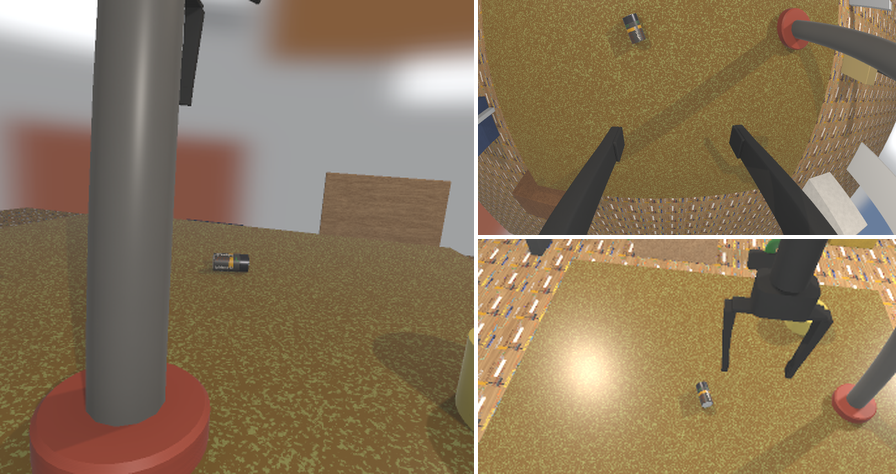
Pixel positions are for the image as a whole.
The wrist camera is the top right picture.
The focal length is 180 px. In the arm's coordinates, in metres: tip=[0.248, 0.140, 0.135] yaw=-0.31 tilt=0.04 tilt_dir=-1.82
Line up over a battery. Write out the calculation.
Battery: pixel (634, 28)
Going straight down, the gripper lands at: (669, 66)
Error right in the picture ≈ -0.060 m
Error up in the picture ≈ 0.074 m
Picture right, in the arm's axes = (cos(yaw), sin(yaw)) = (cos(-0.31), sin(-0.31)) = (0.952, -0.305)
Picture up, in the arm's axes = (-sin(yaw), cos(yaw)) = (0.305, 0.952)
Move = error right · picture right + error up · picture up = -0.060 · (0.952, -0.305) + 0.074 · (0.305, 0.952) = (-0.035, 0.089) m
Target = tip + move = (0.248, 0.140) + (-0.035, 0.089) = (0.213, 0.229) m
Length of the move = √((-0.035)² + 0.089²) = 0.096 m
Lined up already (within 0.02 m)? 0.096 ≥ 0.02, so no
